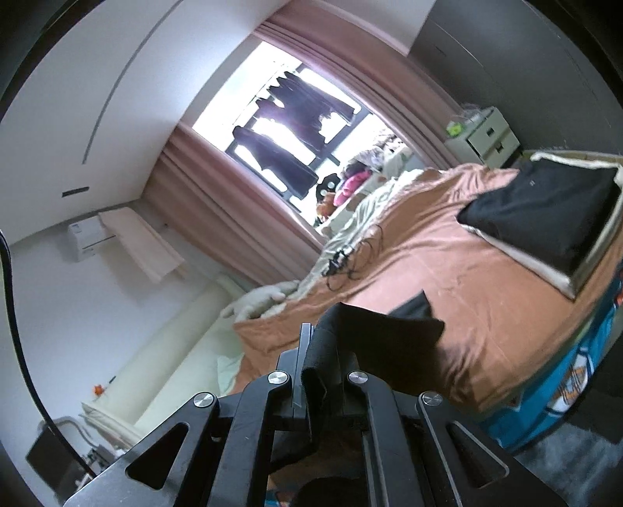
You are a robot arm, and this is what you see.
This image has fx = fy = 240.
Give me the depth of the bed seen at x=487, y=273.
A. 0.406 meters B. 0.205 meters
A.

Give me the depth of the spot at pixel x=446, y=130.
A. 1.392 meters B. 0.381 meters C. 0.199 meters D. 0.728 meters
A.

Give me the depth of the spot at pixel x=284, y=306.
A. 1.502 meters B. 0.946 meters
A.

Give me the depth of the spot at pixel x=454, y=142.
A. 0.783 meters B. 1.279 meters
B.

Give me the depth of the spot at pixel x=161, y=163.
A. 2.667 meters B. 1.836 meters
B.

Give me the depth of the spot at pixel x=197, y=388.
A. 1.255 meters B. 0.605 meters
A.

